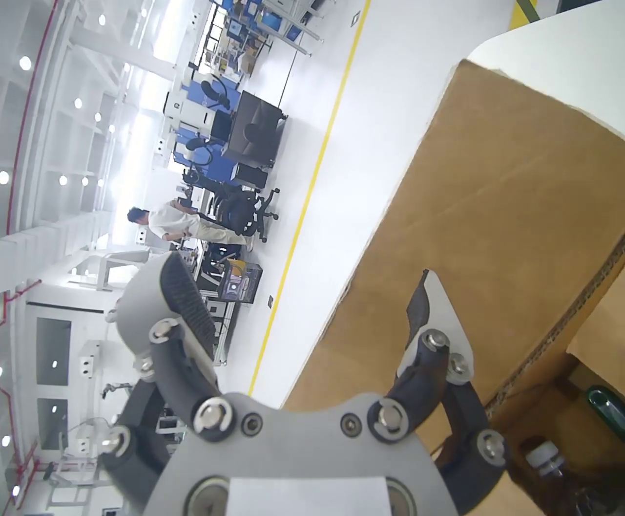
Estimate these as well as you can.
Need to know the nearer one: point (x=272, y=271) or point (x=104, y=395).
=> point (x=272, y=271)
Hey, which is nearer the camera, point (x=166, y=72) or point (x=350, y=49)?
=> point (x=350, y=49)
Is it the case that point (x=414, y=105) lies farther from the camera than point (x=58, y=403)? Answer yes or no.
=> no
What's the depth to point (x=66, y=329)? Round it.
=> approx. 5.0 m
